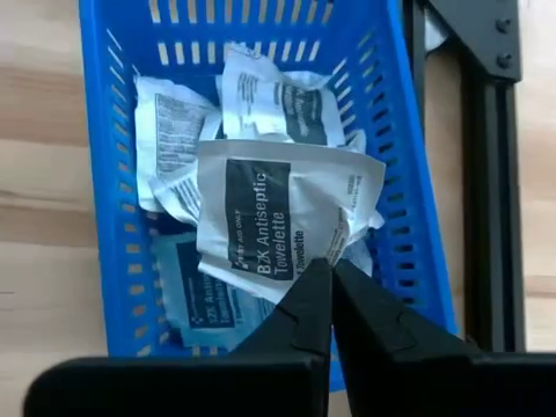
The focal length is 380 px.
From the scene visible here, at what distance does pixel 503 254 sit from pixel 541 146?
0.08 metres

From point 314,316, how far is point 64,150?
0.489 ft

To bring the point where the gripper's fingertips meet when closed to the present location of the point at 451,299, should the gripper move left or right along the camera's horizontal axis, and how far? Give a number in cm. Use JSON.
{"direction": "right", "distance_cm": 4.4}

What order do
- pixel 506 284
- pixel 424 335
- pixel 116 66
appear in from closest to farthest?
pixel 424 335
pixel 116 66
pixel 506 284

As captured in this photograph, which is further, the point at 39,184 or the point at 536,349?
the point at 536,349

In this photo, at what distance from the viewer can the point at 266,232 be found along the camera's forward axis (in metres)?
0.12

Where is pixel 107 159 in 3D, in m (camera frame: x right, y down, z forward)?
(-0.051, -0.015, 0.115)

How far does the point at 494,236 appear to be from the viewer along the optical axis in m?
0.18

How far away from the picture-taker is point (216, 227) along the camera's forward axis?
122 mm

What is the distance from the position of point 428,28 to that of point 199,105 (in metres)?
0.12

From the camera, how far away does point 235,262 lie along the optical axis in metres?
0.12

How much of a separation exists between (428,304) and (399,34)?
0.332ft

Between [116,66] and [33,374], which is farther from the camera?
[33,374]

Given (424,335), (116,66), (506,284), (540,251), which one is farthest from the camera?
(540,251)

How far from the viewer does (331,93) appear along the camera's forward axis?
17.7 centimetres

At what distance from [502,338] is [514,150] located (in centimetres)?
9.5

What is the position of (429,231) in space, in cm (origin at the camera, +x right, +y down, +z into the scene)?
(5.4, 0.8, 12.9)

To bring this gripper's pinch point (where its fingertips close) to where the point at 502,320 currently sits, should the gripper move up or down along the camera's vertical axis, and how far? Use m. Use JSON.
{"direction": "down", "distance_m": 0.036}

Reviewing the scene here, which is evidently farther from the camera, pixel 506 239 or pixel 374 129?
pixel 506 239

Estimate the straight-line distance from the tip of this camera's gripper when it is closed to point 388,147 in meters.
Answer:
0.07

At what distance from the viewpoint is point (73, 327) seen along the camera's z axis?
0.528 ft

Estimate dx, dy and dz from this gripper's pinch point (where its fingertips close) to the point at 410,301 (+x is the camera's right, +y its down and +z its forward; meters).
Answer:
(0.034, 0.017, 0.030)

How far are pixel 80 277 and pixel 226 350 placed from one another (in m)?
0.07

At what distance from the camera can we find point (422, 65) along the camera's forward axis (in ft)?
0.60

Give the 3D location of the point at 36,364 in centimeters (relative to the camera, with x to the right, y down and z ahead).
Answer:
(-9.8, 6.3, 15.6)

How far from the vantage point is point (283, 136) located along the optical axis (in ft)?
0.52

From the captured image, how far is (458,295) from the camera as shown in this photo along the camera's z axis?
0.605 feet
